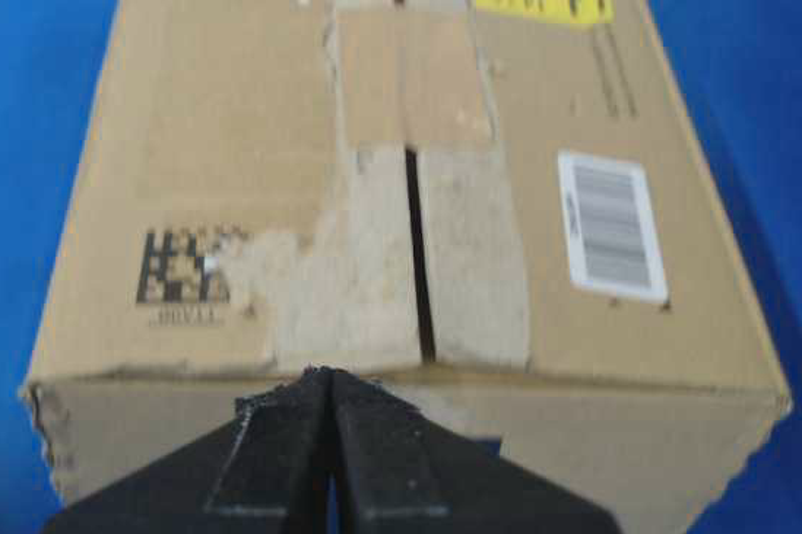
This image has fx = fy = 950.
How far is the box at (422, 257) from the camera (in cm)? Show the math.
True size ≈ 20.7 cm
Endpoints: (66, 223), (753, 290)
Apparent size = √((753 − 66)² + (290 − 223)²) = 690 px
Distance = focal length × true size ÷ apparent size = 950 × 20.7 ÷ 690 = 28.5 cm
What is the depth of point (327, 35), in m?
0.34
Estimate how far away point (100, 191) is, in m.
0.29
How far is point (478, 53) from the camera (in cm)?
34.3
